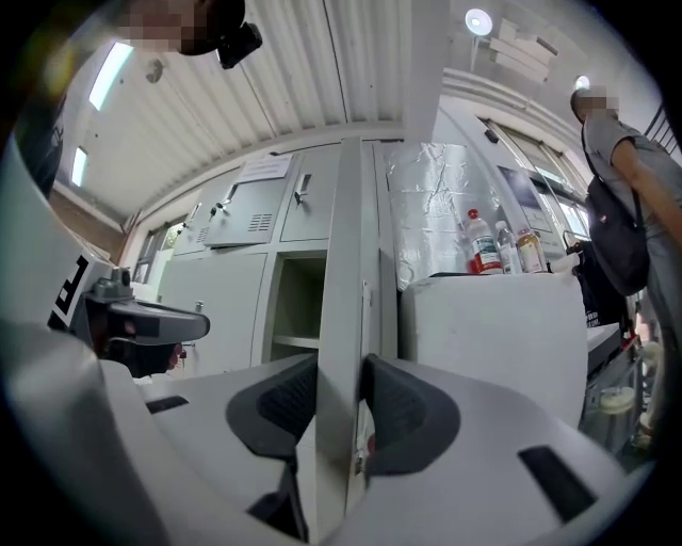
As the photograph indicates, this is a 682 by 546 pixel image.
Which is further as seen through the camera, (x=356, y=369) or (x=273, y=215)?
(x=273, y=215)

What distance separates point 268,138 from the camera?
1174mm

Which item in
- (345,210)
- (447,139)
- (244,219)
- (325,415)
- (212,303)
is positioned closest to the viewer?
(325,415)

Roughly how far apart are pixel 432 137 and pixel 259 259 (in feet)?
5.711

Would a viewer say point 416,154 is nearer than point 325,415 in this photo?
No

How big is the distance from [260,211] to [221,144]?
1.880 meters

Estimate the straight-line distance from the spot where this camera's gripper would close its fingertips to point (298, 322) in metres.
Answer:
0.394

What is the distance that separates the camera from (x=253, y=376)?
62 mm

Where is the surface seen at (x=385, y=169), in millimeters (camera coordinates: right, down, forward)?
(127, -331, 447)

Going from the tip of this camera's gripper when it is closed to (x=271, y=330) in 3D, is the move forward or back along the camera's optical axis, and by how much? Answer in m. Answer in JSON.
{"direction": "forward", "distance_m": 0.245}

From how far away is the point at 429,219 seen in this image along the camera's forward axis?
38.5 cm

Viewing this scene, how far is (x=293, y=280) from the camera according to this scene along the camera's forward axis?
0.453 meters

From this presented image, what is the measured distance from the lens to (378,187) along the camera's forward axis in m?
0.423

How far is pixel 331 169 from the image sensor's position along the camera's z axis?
0.467 metres

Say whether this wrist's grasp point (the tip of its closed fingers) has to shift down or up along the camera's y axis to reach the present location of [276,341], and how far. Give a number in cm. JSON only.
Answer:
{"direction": "down", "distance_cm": 11.0}

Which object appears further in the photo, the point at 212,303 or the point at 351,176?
the point at 212,303

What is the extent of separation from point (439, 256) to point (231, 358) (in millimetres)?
584

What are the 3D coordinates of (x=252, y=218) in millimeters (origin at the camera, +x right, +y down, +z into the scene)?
(-285, -174, 443)

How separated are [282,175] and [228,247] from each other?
0.303 m

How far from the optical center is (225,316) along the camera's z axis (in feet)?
1.178

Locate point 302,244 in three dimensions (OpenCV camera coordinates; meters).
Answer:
(-0.107, -0.075, 0.394)

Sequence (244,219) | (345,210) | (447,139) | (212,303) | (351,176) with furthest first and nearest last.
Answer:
(447,139), (244,219), (212,303), (351,176), (345,210)

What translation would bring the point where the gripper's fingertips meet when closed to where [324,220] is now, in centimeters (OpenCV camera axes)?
(-4.5, -19.4, 29.8)

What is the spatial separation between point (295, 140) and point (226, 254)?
4.676 feet

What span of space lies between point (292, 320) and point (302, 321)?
4.6cm

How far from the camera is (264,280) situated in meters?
0.376

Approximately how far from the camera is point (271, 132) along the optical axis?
117.7cm
